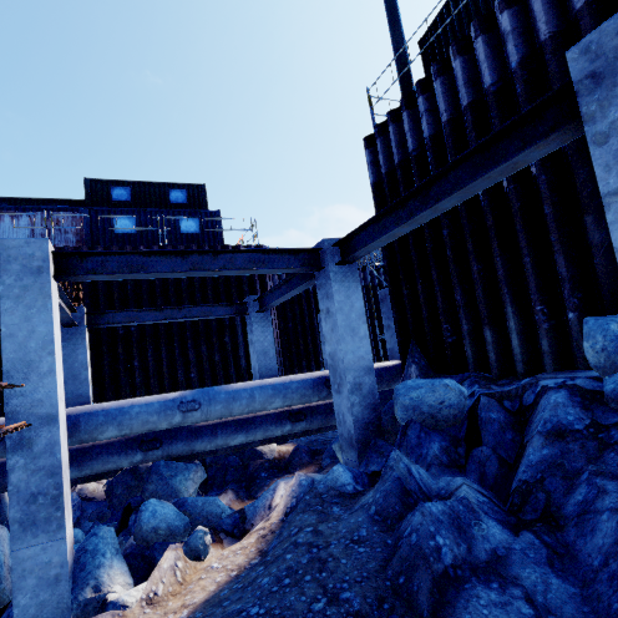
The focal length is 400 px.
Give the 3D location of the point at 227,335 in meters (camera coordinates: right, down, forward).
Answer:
(-3.36, 1.10, 16.01)

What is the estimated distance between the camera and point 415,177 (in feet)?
28.4

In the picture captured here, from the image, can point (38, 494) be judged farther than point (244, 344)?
No

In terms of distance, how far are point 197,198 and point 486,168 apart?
19614mm

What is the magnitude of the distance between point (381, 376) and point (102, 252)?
6.64 metres

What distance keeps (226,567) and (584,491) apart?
4.06 metres

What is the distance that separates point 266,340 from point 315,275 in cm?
452

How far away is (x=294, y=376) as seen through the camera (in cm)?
893

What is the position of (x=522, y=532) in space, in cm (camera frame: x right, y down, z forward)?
(182, 192, 350)

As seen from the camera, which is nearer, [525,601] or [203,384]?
[525,601]

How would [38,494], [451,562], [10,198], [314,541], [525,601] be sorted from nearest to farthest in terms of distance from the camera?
[525,601], [451,562], [314,541], [38,494], [10,198]

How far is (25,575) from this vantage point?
15.3ft

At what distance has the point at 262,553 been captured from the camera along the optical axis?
500 centimetres

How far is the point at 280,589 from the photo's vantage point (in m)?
3.52

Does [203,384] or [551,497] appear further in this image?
[203,384]

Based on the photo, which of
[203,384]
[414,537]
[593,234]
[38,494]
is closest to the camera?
[414,537]

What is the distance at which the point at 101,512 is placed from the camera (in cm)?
778

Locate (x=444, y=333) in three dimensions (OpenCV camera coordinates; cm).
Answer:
(270, 50, 821)

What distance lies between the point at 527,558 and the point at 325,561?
170cm

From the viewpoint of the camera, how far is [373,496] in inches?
178

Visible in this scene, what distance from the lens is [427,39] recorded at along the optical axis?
1055 cm

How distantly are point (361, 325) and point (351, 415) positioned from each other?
1.61m

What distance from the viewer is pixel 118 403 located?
24.1ft
